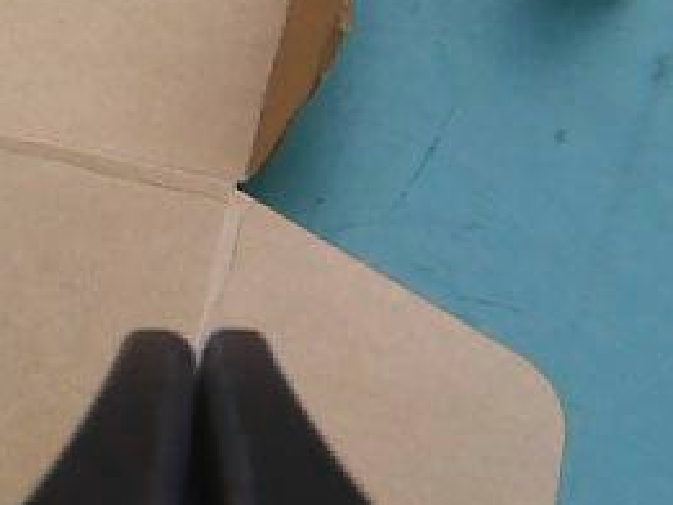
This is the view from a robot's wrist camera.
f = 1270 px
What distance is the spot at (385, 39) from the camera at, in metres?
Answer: 0.383 metres
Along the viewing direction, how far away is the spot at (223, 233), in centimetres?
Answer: 36.6 centimetres
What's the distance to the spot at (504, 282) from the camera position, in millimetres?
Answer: 368 millimetres
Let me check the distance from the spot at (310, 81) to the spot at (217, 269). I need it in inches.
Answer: 2.7 inches
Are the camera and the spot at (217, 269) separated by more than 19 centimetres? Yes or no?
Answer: yes
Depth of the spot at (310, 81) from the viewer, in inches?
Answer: 12.8 inches
